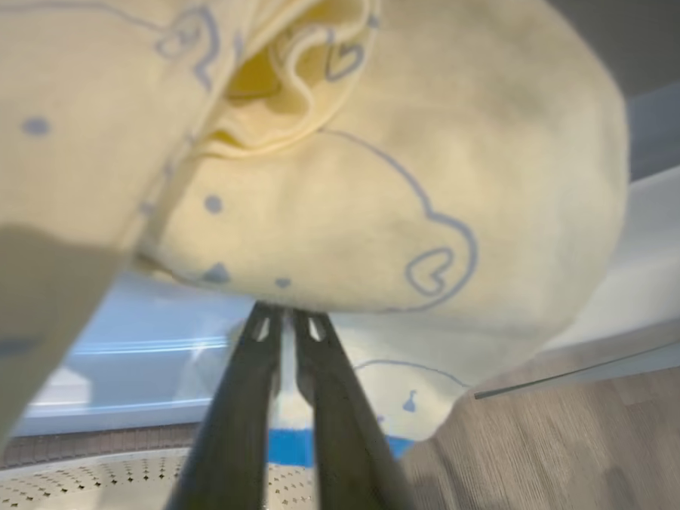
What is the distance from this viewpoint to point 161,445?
0.200m

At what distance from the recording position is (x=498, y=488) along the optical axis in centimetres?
45.7

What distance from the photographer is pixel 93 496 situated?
263 millimetres

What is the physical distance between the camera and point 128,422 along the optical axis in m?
0.189

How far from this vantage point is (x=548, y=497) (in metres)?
0.488

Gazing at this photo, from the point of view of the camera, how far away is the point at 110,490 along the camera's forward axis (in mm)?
268

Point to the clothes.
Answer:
(339,207)

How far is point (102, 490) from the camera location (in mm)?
266

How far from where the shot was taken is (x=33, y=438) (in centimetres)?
17.2
